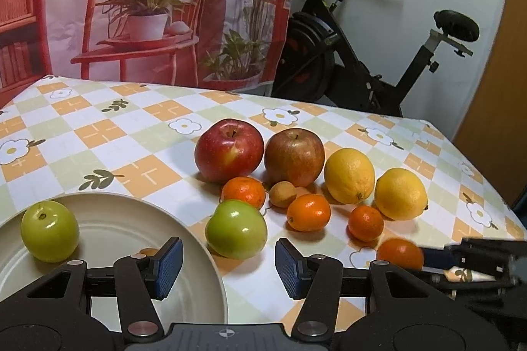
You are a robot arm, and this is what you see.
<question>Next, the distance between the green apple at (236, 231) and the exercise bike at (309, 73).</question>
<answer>1.297 metres</answer>
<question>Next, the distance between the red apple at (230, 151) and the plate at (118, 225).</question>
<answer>0.117 metres</answer>
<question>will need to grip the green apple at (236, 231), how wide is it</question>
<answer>0.047 metres</answer>
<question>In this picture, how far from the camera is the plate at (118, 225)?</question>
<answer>0.224 metres</answer>
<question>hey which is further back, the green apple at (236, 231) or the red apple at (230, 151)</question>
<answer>the red apple</answer>
